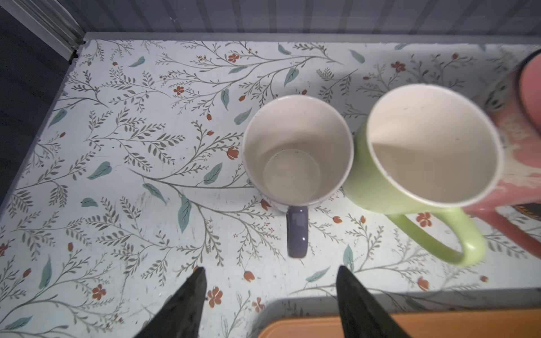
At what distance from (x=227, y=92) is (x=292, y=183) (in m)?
0.154

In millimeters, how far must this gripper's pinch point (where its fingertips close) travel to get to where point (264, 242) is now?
118

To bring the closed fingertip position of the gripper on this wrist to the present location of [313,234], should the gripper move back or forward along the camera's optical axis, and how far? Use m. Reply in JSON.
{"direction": "forward", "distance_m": 0.114}

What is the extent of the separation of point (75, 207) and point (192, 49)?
25.8cm

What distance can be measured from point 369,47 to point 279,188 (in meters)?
0.236

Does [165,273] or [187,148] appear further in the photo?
[187,148]

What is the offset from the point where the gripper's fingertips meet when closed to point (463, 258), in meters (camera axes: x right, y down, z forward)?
(0.122, 0.002, 0.025)

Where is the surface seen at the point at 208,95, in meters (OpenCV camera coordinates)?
(-0.089, -0.099, 0.271)

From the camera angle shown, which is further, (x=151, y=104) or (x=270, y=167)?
(x=151, y=104)

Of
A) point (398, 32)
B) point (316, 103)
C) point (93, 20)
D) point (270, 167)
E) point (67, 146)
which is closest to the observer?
point (316, 103)

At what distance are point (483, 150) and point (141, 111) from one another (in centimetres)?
36.2

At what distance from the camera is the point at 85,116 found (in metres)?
0.274

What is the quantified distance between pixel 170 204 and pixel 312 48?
283 millimetres

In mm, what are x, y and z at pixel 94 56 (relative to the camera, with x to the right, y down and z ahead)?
(-286, -171, 307)

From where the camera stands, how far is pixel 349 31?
313 mm

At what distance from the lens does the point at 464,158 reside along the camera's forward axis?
0.441 feet

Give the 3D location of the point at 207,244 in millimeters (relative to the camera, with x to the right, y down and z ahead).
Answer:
(-71, 79, 212)

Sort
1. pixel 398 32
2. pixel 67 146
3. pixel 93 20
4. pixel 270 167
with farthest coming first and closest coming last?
1. pixel 93 20
2. pixel 398 32
3. pixel 67 146
4. pixel 270 167

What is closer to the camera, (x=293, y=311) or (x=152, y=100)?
(x=293, y=311)

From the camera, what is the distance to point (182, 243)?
0.214m

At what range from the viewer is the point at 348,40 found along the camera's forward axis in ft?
0.951

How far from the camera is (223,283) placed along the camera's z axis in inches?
7.84

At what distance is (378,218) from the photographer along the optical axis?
209 millimetres

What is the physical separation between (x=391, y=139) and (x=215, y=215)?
0.200 meters

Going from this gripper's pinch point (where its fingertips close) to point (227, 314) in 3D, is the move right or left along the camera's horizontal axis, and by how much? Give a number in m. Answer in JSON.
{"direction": "left", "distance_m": 0.043}

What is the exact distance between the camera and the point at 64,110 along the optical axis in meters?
0.279

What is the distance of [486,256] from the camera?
19.1 centimetres
